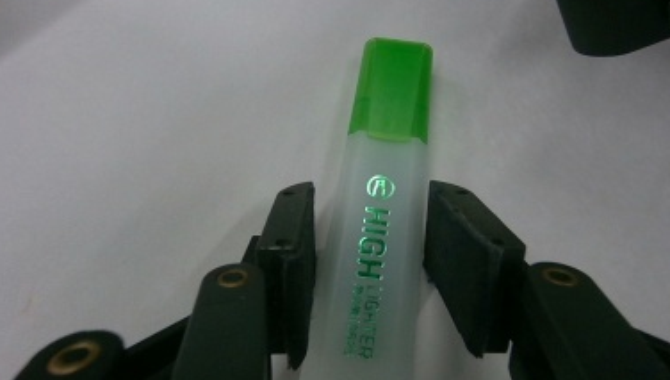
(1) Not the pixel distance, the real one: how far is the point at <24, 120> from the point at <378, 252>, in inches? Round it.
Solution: 5
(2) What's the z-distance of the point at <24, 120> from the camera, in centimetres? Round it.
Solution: 14
